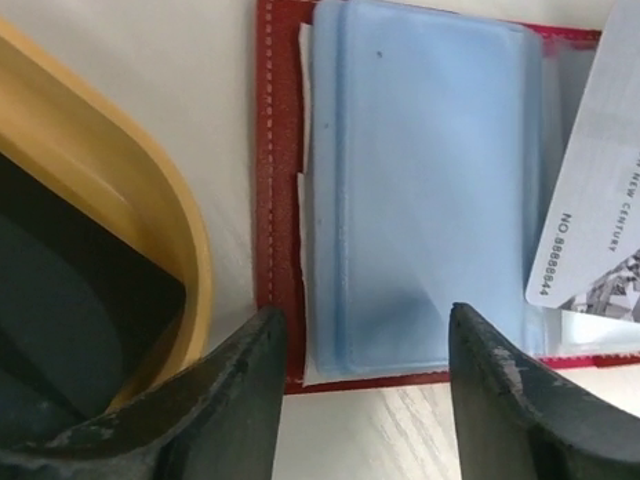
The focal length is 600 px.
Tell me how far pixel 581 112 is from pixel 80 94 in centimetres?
12.4

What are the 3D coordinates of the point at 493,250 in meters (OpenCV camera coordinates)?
(0.048, 0.003, 0.160)

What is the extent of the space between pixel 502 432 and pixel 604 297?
3.93 inches

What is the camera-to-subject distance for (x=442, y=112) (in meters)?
0.157

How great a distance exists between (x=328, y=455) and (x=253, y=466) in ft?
0.188

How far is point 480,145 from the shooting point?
0.159 m

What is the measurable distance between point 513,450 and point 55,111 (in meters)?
0.100

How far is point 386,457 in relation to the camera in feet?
0.535

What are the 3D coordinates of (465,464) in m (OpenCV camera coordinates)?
(0.030, 0.046, 0.119)

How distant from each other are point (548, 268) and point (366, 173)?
5.9 centimetres

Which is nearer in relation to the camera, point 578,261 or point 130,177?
point 130,177

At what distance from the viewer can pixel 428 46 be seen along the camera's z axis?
0.156 meters

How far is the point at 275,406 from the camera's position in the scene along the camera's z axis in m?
0.128

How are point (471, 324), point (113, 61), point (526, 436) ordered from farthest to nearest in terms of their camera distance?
point (113, 61) → point (471, 324) → point (526, 436)

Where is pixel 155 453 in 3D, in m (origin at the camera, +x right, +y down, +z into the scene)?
(-0.018, 0.023, 0.066)

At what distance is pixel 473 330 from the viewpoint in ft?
0.393

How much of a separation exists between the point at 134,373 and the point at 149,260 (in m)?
0.025

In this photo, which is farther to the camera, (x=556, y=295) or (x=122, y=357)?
(x=556, y=295)

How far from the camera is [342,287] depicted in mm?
151

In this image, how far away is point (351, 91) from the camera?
0.150 meters

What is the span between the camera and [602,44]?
0.153m

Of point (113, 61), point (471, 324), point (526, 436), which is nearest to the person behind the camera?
point (526, 436)

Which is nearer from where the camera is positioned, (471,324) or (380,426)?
(471,324)
